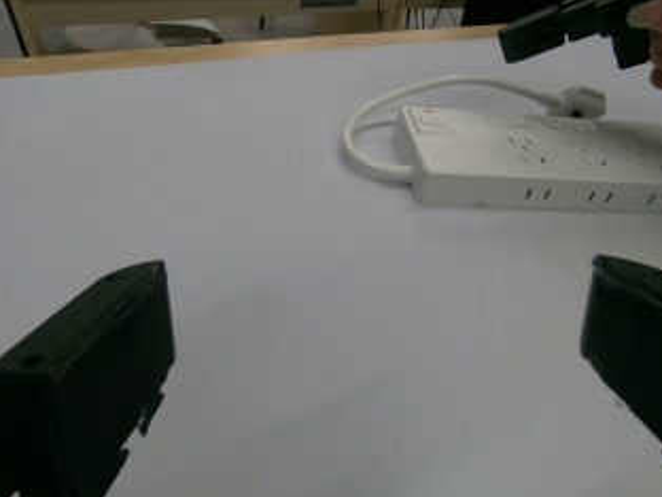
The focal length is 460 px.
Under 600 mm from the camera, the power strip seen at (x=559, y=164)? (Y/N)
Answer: Y.
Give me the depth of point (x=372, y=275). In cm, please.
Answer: Approximately 24.0 cm.
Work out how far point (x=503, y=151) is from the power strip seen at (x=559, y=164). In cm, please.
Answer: Approximately 3.6 cm.
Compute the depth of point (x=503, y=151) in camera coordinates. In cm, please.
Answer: Approximately 30.1 cm.
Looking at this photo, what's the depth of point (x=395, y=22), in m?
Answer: Approximately 1.575 m.
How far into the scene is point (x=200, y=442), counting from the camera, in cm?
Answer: Approximately 16.6 cm.
